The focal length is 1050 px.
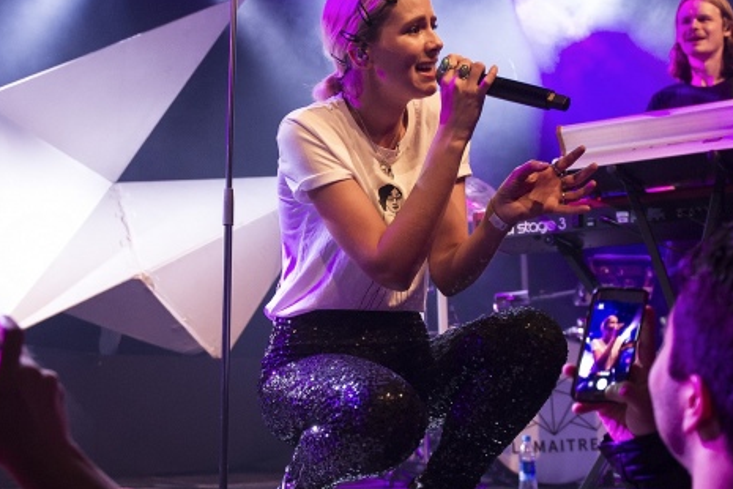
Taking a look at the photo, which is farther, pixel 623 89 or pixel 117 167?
pixel 623 89

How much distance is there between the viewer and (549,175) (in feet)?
7.85

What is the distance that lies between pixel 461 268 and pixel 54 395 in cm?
184

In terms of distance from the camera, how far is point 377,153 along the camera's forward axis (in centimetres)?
258

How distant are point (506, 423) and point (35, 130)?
327 centimetres

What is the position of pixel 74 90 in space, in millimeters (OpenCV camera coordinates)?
(-1370, -723, 5052)

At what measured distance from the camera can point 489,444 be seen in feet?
8.04

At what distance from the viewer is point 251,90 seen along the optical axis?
6.56 m

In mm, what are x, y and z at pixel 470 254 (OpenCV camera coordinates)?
(247, 24, 2487)

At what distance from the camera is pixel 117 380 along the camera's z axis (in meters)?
5.62

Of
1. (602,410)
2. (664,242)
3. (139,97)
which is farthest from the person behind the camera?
(139,97)

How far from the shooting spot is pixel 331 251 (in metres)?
2.46

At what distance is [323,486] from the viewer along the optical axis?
239 cm

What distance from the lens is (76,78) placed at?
5.07 meters

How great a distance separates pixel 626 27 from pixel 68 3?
355 centimetres

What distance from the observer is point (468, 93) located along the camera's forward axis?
2300 millimetres

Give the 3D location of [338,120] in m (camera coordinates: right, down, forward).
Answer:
(-0.07, -0.30, 2.56)

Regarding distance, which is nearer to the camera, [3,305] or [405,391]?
[405,391]

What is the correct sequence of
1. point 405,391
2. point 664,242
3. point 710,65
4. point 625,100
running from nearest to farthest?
point 405,391
point 664,242
point 710,65
point 625,100

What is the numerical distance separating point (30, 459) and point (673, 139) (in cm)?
247

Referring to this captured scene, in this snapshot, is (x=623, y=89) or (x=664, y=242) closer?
(x=664, y=242)

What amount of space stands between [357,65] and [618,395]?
4.78 feet

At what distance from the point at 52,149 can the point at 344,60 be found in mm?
2795
